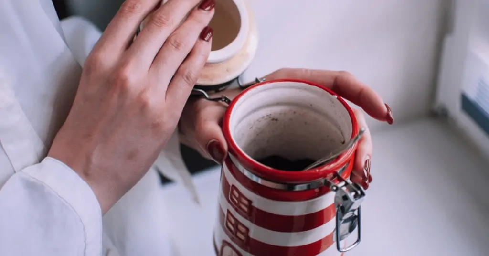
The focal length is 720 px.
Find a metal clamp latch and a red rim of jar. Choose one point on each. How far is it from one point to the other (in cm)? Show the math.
Metal clamp latch: pixel (347, 210), depth ≈ 51.4 cm
Red rim of jar: pixel (287, 174), depth ≈ 50.4 cm
Difference in the image plane ≈ 5.1 cm
Depth difference = 51.4 - 50.4 = 1.0 cm
Distance = √(difference in the image plane² + depth difference²) = √(5.1² + 1.0²) = 5.2 cm
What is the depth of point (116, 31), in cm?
56.2
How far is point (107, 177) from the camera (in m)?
0.56
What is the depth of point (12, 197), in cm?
52.4
